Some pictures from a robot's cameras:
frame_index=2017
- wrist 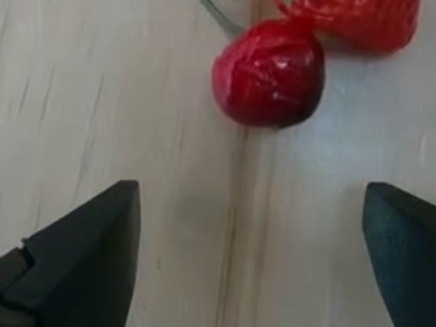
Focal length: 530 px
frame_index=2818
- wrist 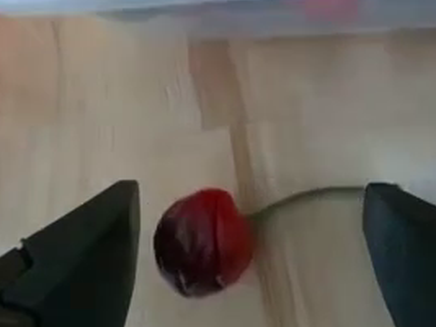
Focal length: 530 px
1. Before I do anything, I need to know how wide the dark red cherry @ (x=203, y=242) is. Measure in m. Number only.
0.021
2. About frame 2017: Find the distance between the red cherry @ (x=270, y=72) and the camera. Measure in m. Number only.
0.103
